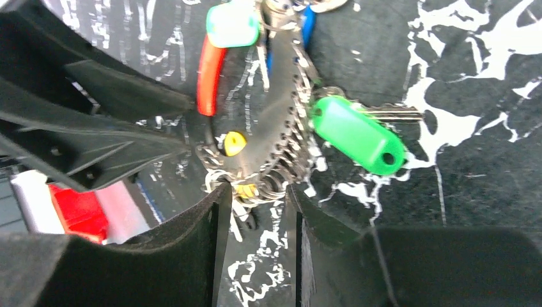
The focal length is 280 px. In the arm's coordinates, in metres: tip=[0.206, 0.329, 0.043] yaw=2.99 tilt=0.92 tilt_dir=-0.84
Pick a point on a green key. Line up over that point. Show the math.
Green key: pixel (371, 145)
Spot straight below the gripper: (286, 176)
Error right in the picture ≈ 0.050 m
Error up in the picture ≈ 0.031 m
Picture right, in the arm's axes = (cos(yaw), sin(yaw)) = (cos(2.99), sin(2.99)) = (-0.989, 0.151)
Picture up, in the arm's axes = (-sin(yaw), cos(yaw)) = (-0.151, -0.989)
Move = error right × picture right + error up × picture up = 0.050 × (-0.989, 0.151) + 0.031 × (-0.151, -0.989) = (-0.054, -0.023) m
New position = tip + move = (0.206, 0.329) + (-0.054, -0.023) = (0.152, 0.306) m
Distance to move = √((-0.054)² + (-0.023)²) = 0.059 m
Lined up already (within 0.02 m)? 0.059 ≥ 0.02, so no
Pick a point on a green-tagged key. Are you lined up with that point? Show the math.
Green-tagged key: pixel (232, 17)
Spot straight below the gripper: (286, 176)
Error right in the picture ≈ -0.031 m
Error up in the picture ≈ 0.087 m
Picture right, in the arm's axes = (cos(yaw), sin(yaw)) = (cos(2.99), sin(2.99)) = (-0.989, 0.151)
Picture up, in the arm's axes = (-sin(yaw), cos(yaw)) = (-0.151, -0.989)
Move = error right × picture right + error up × picture up = -0.031 × (-0.989, 0.151) + 0.087 × (-0.151, -0.989) = (0.018, -0.091) m
New position = tip + move = (0.206, 0.329) + (0.018, -0.091) = (0.224, 0.238) m
Distance to move = √(0.018² + (-0.091)²) = 0.093 m
Lined up (within 0.02 m)? 0.093 ≥ 0.02, so no
